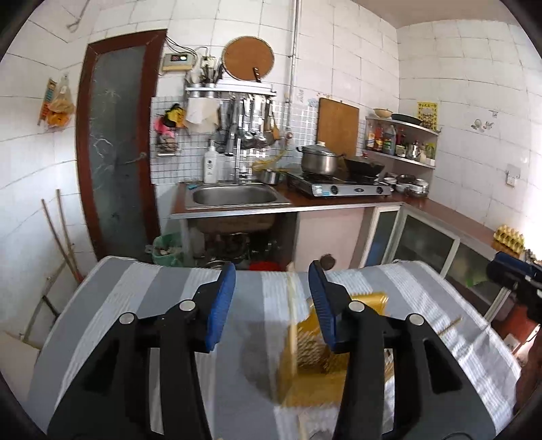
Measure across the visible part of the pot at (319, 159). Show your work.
True span ≈ 25.7 cm
Opposite edges: (300, 164), (341, 154)
Apparent span = √((341 − 300)² + (164 − 154)²) = 42 px
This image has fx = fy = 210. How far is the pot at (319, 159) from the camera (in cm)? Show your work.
Distance = focal length × true span / apparent span = 210 × 25.7 / 42 = 128.5 cm
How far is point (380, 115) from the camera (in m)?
1.512
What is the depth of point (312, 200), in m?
1.124
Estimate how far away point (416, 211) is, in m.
1.231
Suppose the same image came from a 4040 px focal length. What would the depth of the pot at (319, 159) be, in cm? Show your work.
Distance = focal length × true span / apparent span = 4040 × 25.7 / 42 = 2472.1 cm
